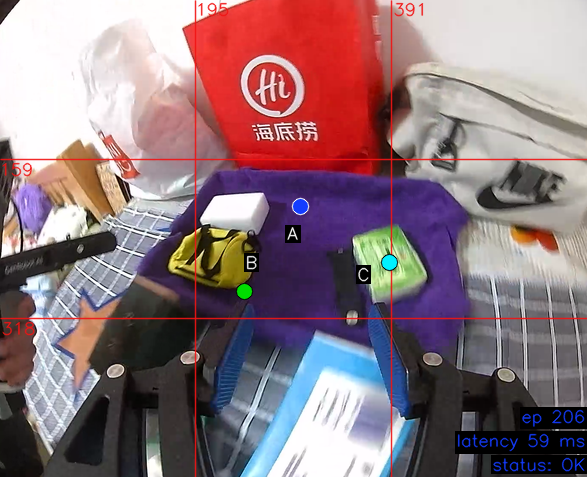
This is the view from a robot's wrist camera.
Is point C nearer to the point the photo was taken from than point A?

yes

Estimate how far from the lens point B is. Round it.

around 11 inches

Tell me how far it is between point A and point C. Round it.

around 6 inches

